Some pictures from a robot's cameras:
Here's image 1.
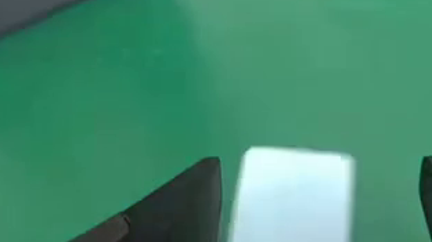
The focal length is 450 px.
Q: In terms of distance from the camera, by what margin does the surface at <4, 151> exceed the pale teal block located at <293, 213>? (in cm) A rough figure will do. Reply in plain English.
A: 7 cm more distance.
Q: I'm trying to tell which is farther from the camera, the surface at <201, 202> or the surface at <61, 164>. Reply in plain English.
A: Probably the surface at <61, 164>.
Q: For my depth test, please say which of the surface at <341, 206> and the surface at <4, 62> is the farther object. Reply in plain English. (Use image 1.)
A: The surface at <4, 62> is the more distant one.
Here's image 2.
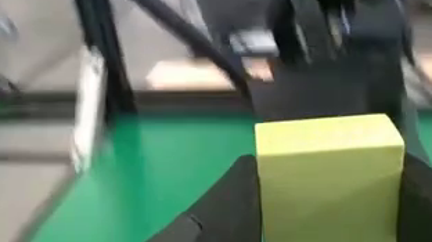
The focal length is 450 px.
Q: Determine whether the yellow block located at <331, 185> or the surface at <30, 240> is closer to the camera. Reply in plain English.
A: The nearer one is the yellow block located at <331, 185>.
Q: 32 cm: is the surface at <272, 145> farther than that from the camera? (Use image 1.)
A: no
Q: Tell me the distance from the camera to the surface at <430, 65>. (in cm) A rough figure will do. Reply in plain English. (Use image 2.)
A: Looks like 68 cm.
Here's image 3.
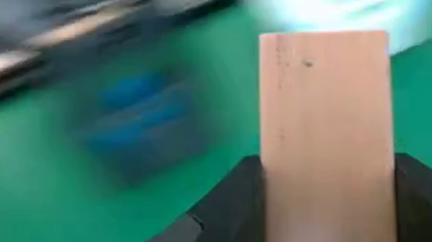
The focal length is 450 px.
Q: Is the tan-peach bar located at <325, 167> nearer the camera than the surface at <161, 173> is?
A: yes
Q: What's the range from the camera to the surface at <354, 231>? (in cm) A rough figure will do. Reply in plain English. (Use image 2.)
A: Estimated at 10 cm.
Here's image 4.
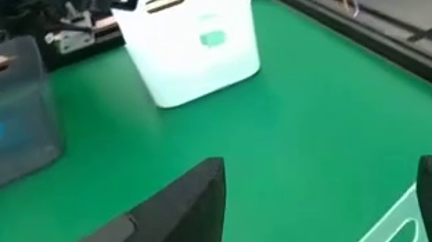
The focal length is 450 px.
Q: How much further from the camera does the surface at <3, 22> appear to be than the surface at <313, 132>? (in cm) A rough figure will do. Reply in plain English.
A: About 25 cm further away.
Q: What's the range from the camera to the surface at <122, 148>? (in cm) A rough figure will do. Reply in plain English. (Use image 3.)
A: The camera is 39 cm from the surface at <122, 148>.
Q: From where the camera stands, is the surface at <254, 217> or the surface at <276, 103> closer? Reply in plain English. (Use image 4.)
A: The surface at <254, 217>, by the look of it.
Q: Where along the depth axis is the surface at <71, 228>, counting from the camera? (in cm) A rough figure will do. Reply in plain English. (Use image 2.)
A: 47 cm or so.
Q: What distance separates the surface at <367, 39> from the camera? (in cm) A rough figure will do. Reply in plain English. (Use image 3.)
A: Roughly 9 cm.
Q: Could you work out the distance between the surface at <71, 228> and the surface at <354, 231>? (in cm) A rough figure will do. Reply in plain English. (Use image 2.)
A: Estimated: 42 cm.
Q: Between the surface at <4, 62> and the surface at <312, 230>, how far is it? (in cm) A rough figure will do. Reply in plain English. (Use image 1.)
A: ~15 cm
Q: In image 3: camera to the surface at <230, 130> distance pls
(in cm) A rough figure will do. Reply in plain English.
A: Maybe 42 cm.
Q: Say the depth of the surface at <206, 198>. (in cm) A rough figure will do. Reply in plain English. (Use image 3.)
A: It's about 8 cm away.
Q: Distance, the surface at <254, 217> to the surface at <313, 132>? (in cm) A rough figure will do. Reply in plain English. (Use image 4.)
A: Around 10 cm, point to point.
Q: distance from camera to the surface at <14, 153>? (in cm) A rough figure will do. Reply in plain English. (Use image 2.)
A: The camera is 62 cm from the surface at <14, 153>.
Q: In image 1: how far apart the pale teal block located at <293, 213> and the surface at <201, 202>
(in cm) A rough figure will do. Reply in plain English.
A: Close to 4 cm.
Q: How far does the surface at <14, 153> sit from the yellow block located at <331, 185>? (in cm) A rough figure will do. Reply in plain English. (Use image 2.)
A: It's about 60 cm.
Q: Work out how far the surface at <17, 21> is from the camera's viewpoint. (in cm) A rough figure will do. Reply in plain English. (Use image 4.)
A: I'd estimate 64 cm.
